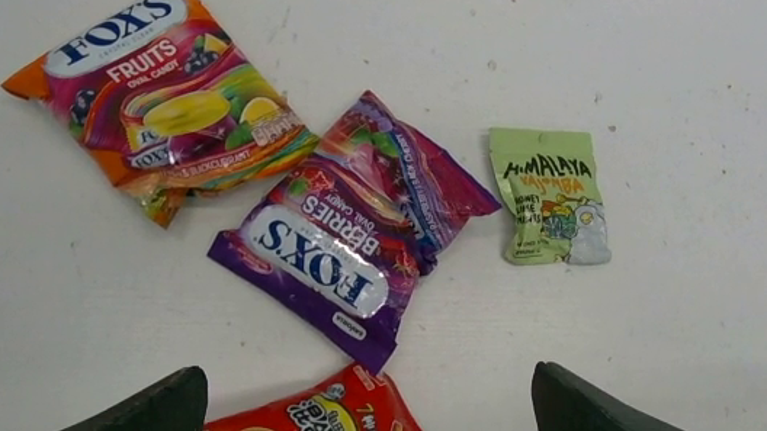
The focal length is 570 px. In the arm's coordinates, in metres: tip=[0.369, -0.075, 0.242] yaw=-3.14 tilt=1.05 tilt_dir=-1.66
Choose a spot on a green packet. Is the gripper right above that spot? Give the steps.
Green packet: at (545, 169)
Going straight down, the gripper lands at: (327, 382)
Offset right in the image ≈ 0.158 m
Offset up in the image ≈ 0.159 m
Image right, in the arm's axes = (cos(yaw), sin(yaw)) = (cos(-3.14), sin(-3.14)) = (-1.000, -0.002)
Image up, in the arm's axes = (-sin(yaw), cos(yaw)) = (0.002, -1.000)
Move = offset right × image right + offset up × image up = 0.158 × (-1.000, -0.002) + 0.159 × (0.002, -1.000) = (-0.158, -0.159) m
Goal = tip + move = (0.369, -0.075) + (-0.158, -0.159) = (0.211, -0.234) m
Length of the move = √((-0.158)² + (-0.159)²) = 0.224 m
Lined up (within 0.02 m)? 0.224 ≥ 0.02, so no
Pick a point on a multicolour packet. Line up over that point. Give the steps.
Multicolour packet: at (154, 90)
Going straight down, the gripper lands at: (327, 382)
Offset right in the image ≈ -0.112 m
Offset up in the image ≈ 0.173 m
Image right, in the arm's axes = (cos(yaw), sin(yaw)) = (cos(-3.14), sin(-3.14)) = (-1.000, -0.002)
Image up, in the arm's axes = (-sin(yaw), cos(yaw)) = (0.002, -1.000)
Move = offset right × image right + offset up × image up = -0.112 × (-1.000, -0.002) + 0.173 × (0.002, -1.000) = (0.112, -0.173) m
Goal = tip + move = (0.369, -0.075) + (0.112, -0.173) = (0.481, -0.248) m
Length of the move = √(0.112² + (-0.173)²) = 0.206 m
Lined up before moving (within 0.02 m)? 0.206 ≥ 0.02, so no
